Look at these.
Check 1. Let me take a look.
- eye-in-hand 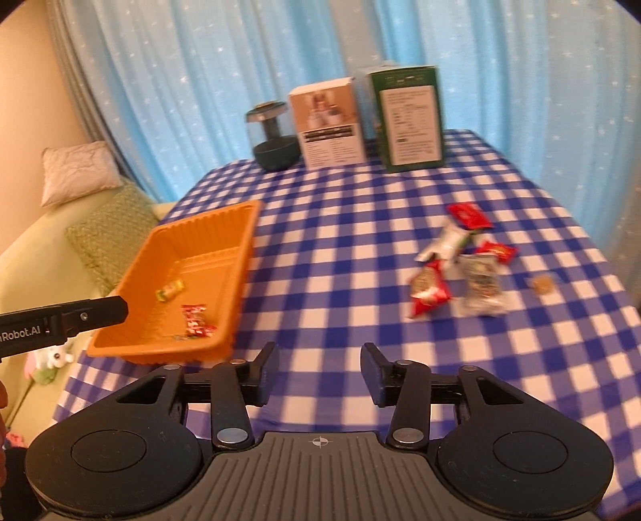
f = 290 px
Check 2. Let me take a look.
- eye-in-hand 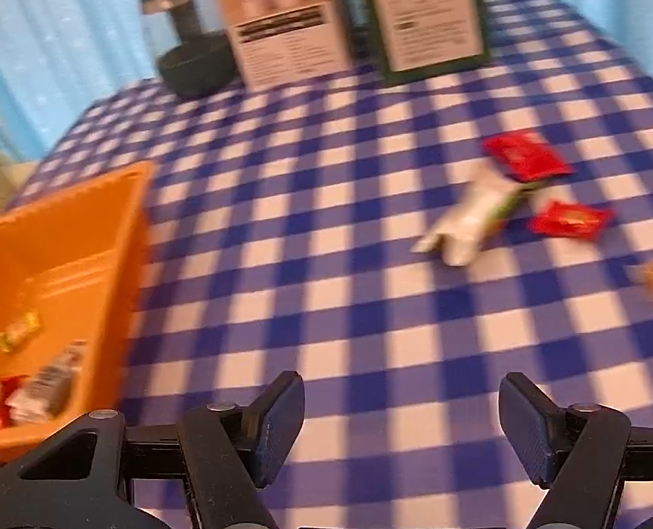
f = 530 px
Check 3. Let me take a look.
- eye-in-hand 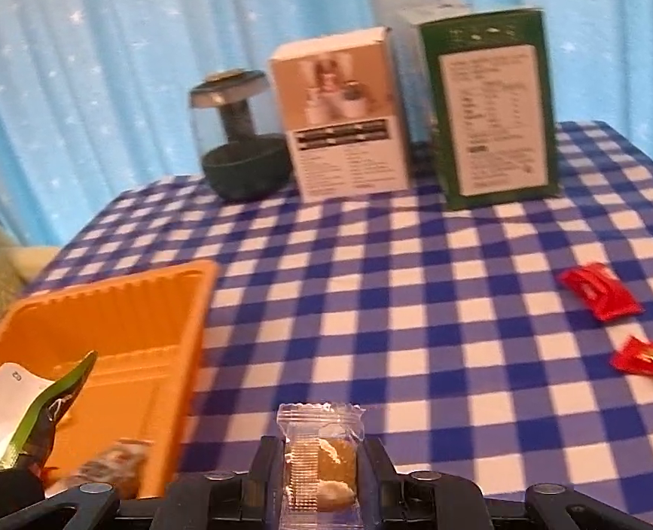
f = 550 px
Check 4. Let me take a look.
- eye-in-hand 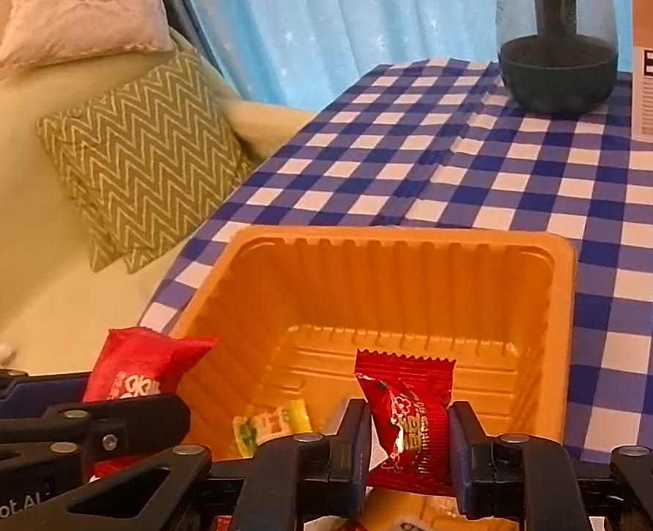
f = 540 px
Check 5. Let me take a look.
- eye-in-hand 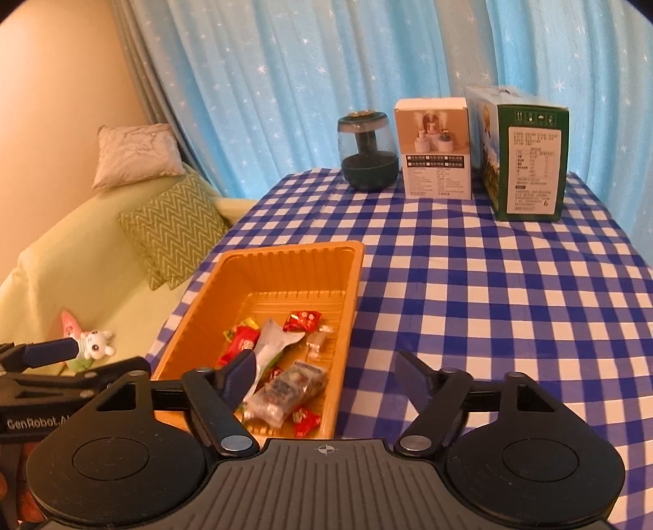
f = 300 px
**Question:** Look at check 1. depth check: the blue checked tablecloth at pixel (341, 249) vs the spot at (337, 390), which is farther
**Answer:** the blue checked tablecloth at pixel (341, 249)

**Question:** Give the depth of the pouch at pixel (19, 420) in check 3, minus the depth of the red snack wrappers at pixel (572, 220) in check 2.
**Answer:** -14.8 centimetres

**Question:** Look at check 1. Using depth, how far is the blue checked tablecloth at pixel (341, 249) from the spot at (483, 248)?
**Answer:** 19.5 centimetres

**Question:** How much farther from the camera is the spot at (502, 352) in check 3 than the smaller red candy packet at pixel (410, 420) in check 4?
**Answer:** 25.9 centimetres

